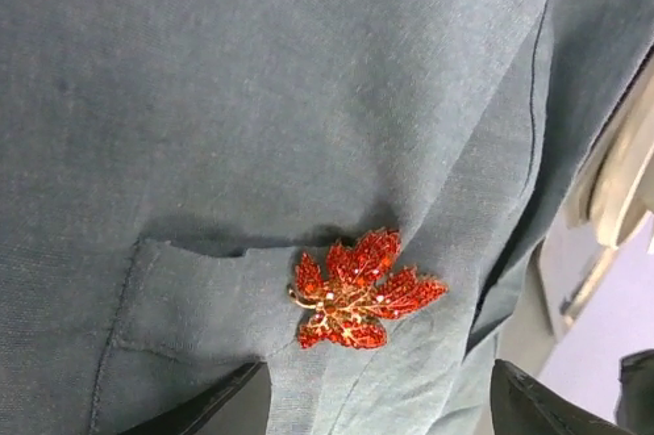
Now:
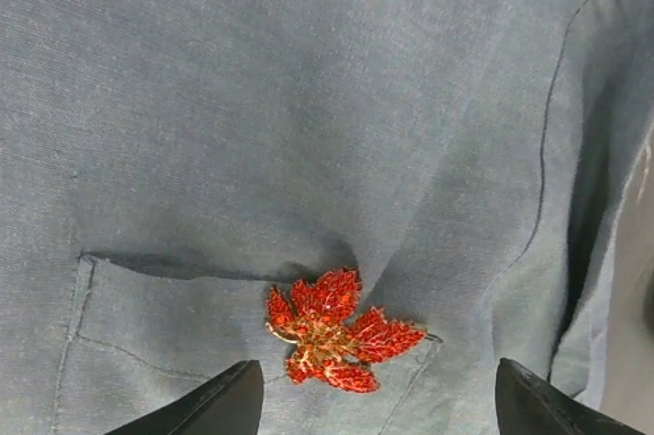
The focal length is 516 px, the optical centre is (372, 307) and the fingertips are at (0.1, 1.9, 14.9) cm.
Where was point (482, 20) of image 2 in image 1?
out of view
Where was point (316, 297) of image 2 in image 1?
[354, 261]
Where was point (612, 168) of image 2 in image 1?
[573, 121]
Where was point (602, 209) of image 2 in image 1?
[558, 158]
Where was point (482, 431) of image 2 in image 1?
[453, 364]
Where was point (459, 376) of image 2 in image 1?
[452, 320]
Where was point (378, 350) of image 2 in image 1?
[403, 308]
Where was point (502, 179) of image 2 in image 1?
[503, 132]
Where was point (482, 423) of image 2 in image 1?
[455, 358]
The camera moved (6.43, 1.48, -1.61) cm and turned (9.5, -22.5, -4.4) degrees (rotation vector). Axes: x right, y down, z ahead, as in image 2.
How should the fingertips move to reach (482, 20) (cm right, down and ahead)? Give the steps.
Same point in image 1: out of view, so can't triangulate
Depth by eye ≈ 13.1 cm
Right of the camera = (x - centre x) × depth / focal length = (482 - 372) × 13.1 / 516 = 2.8 cm
Down from the camera = (y - centre y) × depth / focal length = (20 - 307) × 13.1 / 516 = -7.3 cm
Offset = (right, down, depth) - fingertips = (2.8, -7.3, 13.1) - (0.1, 1.9, 14.9) = (2.7, -9.2, -1.8) cm
If I closed now, would that point be between the fingertips? no
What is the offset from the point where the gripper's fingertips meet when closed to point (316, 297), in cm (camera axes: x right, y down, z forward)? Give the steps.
Same point in image 1: (354, 261)
Lens distortion: small
Without the rotation = (354, 261) rotated by (-9.5, 22.5, 4.4) degrees = (566, 355)
Parallax in x = 566 - 316 = 250 px
Pixels from centre = 566 - 372 = 194 px
Depth = (focal length × move right - pixels from centre × move ahead) / parallax = (516 × 6.43 - 194 × (-1.61)) / 250 = (3317.88 - (-312.34)) / 250 = 3630.22 / 250 = 14.5 cm
Right of the camera = (x - centre x) × depth / focal length = (316 - 372) × 14.5 / 516 = -1.6 cm
Down from the camera = (y - centre y) × depth / focal length = (297 - 307) × 14.5 / 516 = -0.3 cm
Offset = (right, down, depth) - fingertips = (-1.6, -0.3, 14.5) - (0.1, 1.9, 14.9) = (-1.7, -2.2, -0.4) cm
If I closed now, would that point be between the fingertips? maybe
